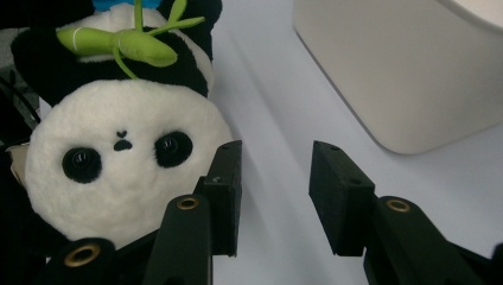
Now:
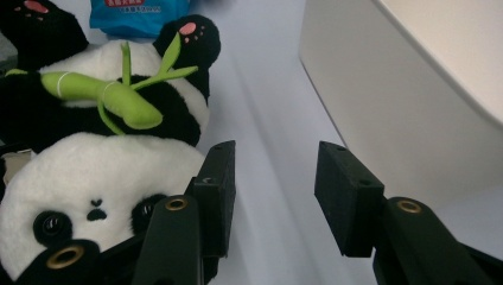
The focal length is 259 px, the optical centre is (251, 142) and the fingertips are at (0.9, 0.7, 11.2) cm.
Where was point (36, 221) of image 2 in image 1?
[65, 157]
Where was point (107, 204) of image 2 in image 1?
[132, 134]
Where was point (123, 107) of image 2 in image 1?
[140, 45]
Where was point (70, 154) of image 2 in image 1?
[93, 93]
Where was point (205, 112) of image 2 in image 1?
[211, 71]
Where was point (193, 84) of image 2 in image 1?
[198, 45]
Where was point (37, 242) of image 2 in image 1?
[67, 177]
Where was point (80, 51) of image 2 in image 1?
[88, 15]
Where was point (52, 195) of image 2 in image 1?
[80, 129]
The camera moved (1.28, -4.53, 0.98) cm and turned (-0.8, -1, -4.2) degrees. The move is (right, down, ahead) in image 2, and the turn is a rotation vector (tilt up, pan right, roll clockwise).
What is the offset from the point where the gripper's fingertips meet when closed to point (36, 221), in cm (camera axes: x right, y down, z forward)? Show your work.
Match in image 1: (65, 157)
Lens distortion: small
Corrected for the turn = (65, 157) rotated by (0.8, 1, 4.2) degrees = (71, 140)
Shift in y = 140 − 221 = -81 px
Pixels from centre = 140 − 142 = -2 px
Depth = (focal length × move down − pixels from centre × move ahead) ÷ shift = (259 × (-4.53) − (-2) × 0.98) ÷ (-81) = (-1173.27 − (-1.96)) ÷ (-81) = -1171.31 ÷ (-81) = 14.5 cm
Right of the camera = (x − centre x) × depth ÷ focal length = (36 − 251) × 14.5 ÷ 259 = -12.0 cm
Down from the camera = (y − centre y) × depth ÷ focal length = (221 − 142) × 14.5 ÷ 259 = 4.4 cm
From the fingertips = (right, down, depth) − fingertips = (-12.0, 4.4, 14.5) − (0.9, 0.7, 11.2) = (-12.9, 3.7, 3.3) cm
Would closing now pinch that exact spot? no
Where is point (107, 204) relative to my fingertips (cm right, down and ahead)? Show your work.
Match in image 1: (132, 134)
Lens distortion: small
Corrected for the turn = (132, 134) rotated by (0.8, 1, 4.2) degrees = (138, 122)
Shift in y = 122 − 204 = -82 px
Pixels from centre = 122 − 142 = -20 px
Depth = (focal length × move down − pixels from centre × move ahead) ÷ shift = (259 × (-4.53) − (-20) × 0.98) ÷ (-82) = (-1173.27 − (-19.6)) ÷ (-82) = -1153.67 ÷ (-82) = 14.1 cm
Right of the camera = (x − centre x) × depth ÷ focal length = (107 − 251) × 14.1 ÷ 259 = -7.8 cm
Down from the camera = (y − centre y) × depth ÷ focal length = (204 − 142) × 14.1 ÷ 259 = 3.4 cm
From the fingertips = (right, down, depth) − fingertips = (-7.8, 3.4, 14.1) − (0.9, 0.7, 11.2) = (-8.7, 2.7, 2.9) cm
Would closing now pinch that exact spot? no
